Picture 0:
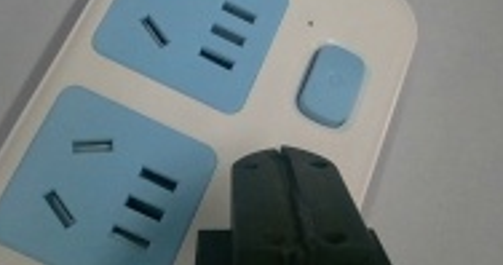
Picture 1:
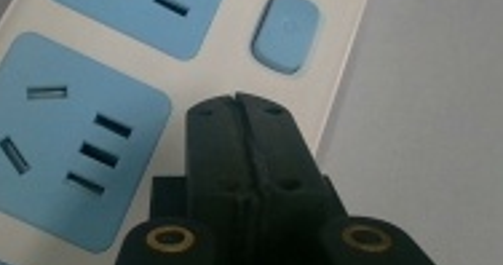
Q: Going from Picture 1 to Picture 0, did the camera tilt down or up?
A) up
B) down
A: A
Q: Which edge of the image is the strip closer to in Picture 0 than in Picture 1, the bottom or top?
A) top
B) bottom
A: B
